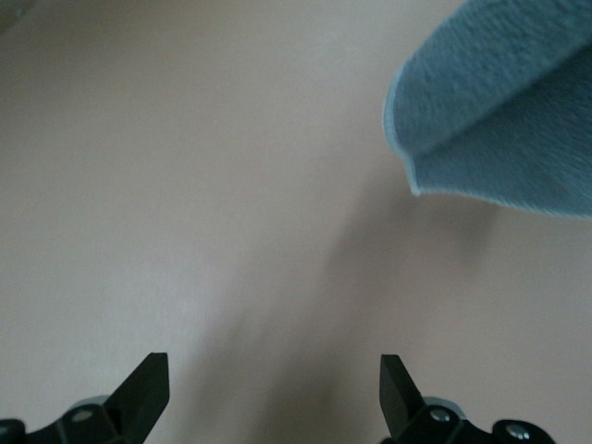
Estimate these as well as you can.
side shift to align with the towel at <487, 106> (cm): right 9.1
Fingers up or down in cam image for the towel at <487, 106>: up
